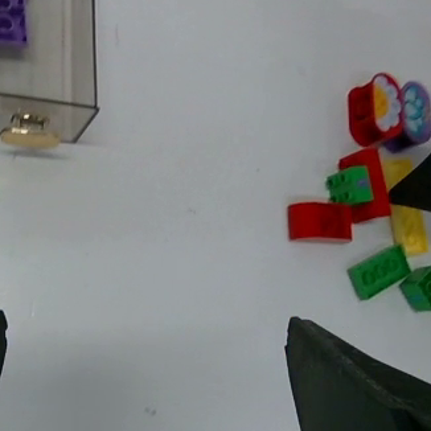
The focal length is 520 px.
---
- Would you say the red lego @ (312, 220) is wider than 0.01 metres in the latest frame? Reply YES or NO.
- YES
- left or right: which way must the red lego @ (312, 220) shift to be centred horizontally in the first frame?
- left
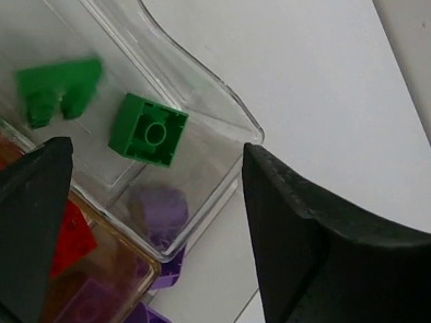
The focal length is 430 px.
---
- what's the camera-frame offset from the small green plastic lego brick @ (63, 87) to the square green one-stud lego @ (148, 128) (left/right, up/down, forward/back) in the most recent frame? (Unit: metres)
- right 0.042 metres; down 0.022 metres; forward 0.011 metres
